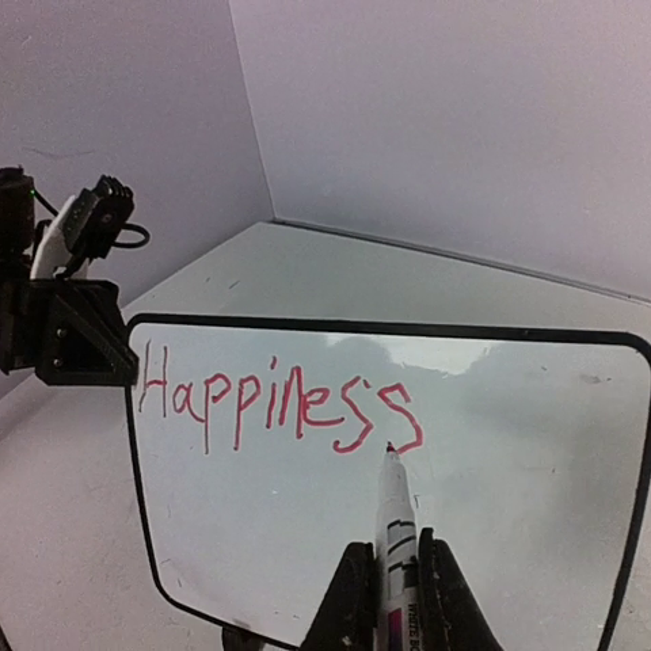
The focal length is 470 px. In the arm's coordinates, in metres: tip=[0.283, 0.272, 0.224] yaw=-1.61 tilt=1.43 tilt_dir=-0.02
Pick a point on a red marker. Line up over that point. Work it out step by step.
Red marker: pixel (393, 514)
Spot straight below the gripper: below the image
Error right in the image: about -0.003 m
Error up in the image: about 0.013 m
Image right, in the arm's axes = (cos(yaw), sin(yaw)) = (cos(-1.61), sin(-1.61)) = (-0.039, -0.999)
Image up, in the arm's axes = (-sin(yaw), cos(yaw)) = (0.999, -0.039)
Move = error right * image right + error up * image up = -0.003 * (-0.039, -0.999) + 0.013 * (0.999, -0.039) = (0.013, 0.002) m
New position = tip + move = (0.283, 0.272) + (0.013, 0.002) = (0.296, 0.274) m
Distance to move = sqrt(0.013^2 + 0.002^2) = 0.013 m
Lined up before moving (within 0.02 m)? 0.013 < 0.02, so yes
